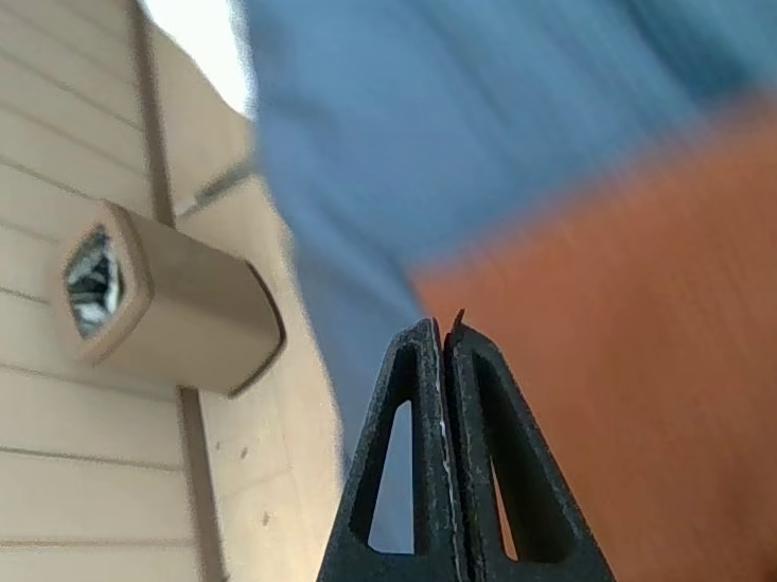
Q: Please estimate the real-world length of the tan bin near (183, 329), taking its longest visible dimension. [centimeters]
A: 33.8 cm
Q: how wide would u say the tan bin near (183, 329) is
[centimeters]
A: 21.9 cm
Q: the tan bin near (183, 329) or the garment near (461, 92) nearer to camera
A: the garment
